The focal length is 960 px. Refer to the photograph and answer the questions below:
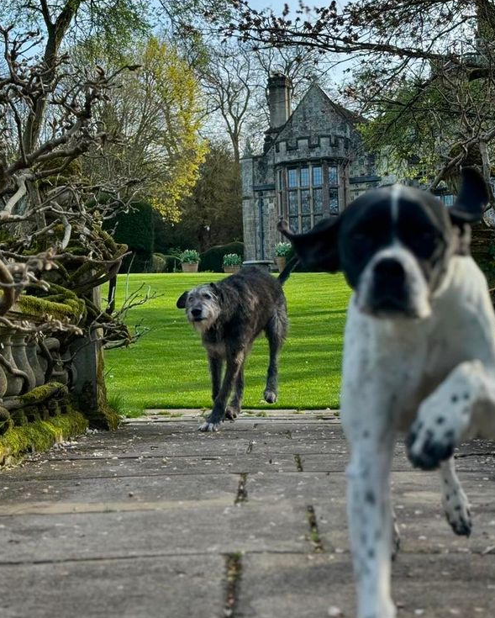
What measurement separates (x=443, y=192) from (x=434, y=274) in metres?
16.0

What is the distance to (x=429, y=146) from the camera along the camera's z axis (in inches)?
510

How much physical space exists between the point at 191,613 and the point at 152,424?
8028 millimetres

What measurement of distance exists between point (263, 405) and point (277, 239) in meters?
48.2

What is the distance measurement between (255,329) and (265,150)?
54.1 m

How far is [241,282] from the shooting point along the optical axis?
10996mm

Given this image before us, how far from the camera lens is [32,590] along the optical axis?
324cm

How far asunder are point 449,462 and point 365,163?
2266 inches

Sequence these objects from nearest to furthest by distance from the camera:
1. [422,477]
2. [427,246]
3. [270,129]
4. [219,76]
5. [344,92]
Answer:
1. [427,246]
2. [422,477]
3. [344,92]
4. [219,76]
5. [270,129]

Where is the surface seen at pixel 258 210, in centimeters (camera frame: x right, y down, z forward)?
(69, -626, 6137)

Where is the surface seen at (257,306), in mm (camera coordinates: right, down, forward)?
(117, -29, 11219)

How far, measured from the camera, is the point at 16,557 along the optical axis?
12.1 feet

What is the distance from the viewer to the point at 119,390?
16066 millimetres

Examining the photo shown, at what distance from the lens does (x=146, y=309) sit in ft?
111

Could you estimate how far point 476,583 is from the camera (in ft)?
10.5

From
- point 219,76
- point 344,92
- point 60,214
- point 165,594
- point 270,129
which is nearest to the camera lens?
point 165,594

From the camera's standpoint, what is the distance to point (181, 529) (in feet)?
13.6

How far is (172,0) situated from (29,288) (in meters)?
11.1

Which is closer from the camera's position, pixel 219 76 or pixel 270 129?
pixel 219 76

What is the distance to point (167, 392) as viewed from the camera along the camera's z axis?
625 inches

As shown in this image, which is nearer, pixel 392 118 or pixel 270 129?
pixel 392 118

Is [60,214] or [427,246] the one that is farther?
[60,214]

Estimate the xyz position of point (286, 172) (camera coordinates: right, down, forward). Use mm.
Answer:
(2590, -8947, 63371)
